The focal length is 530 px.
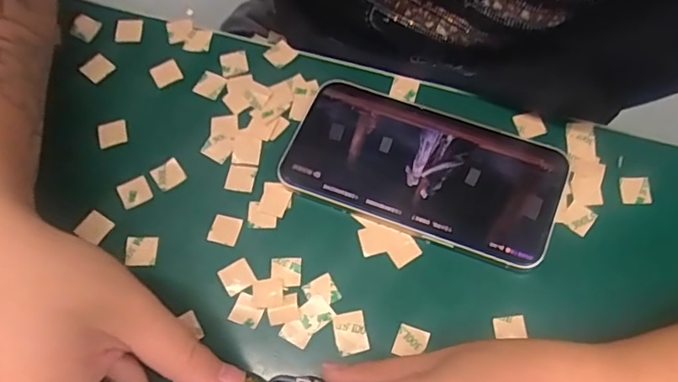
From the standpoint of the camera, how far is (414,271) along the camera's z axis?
0.871ft

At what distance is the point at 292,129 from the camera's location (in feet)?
1.007

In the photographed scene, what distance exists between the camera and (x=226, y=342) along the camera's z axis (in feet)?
0.861

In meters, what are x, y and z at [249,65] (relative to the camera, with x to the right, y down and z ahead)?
(-0.051, -0.073, 0.332)

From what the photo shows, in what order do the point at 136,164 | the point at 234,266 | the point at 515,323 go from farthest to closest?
the point at 136,164 → the point at 234,266 → the point at 515,323

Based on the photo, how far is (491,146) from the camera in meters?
0.280

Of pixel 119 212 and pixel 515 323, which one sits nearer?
pixel 515 323

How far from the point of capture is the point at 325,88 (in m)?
0.311

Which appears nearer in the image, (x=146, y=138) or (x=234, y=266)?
(x=234, y=266)

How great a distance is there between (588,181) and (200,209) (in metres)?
0.209

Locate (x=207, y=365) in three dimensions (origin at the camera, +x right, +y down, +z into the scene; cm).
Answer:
(-5.4, 7.4, 22.5)

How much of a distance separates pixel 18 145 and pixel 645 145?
313 mm

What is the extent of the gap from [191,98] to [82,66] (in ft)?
0.230

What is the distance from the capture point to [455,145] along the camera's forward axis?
0.930ft

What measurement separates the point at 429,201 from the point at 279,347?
0.104 metres

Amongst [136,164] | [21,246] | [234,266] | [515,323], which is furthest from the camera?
[136,164]

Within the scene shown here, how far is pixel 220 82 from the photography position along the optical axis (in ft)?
1.082

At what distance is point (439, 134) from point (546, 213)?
0.071 meters

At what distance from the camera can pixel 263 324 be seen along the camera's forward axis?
0.862ft

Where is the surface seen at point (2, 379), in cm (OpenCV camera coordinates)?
(-11.0, 6.3, 18.5)

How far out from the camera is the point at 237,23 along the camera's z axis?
0.493 metres

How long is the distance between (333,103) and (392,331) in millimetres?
131
